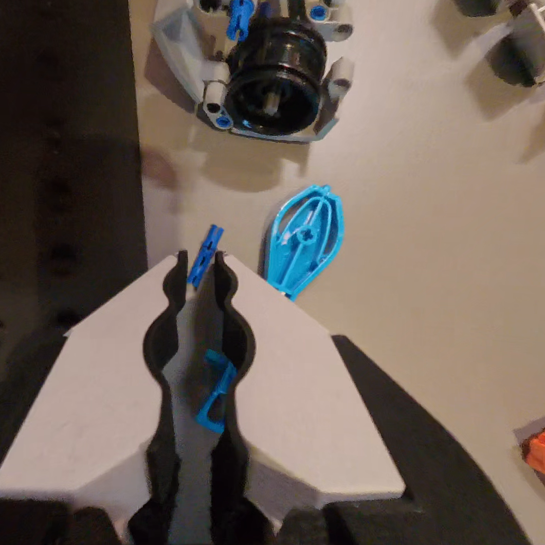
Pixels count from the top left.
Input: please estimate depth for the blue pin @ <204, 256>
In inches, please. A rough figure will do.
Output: 6in
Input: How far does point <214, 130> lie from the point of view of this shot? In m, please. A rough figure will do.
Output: 0.16m
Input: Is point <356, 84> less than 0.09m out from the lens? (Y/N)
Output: N
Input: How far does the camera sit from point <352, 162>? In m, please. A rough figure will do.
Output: 0.17m
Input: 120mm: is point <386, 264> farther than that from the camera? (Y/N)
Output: Y
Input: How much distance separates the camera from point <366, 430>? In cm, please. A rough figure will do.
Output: 8cm
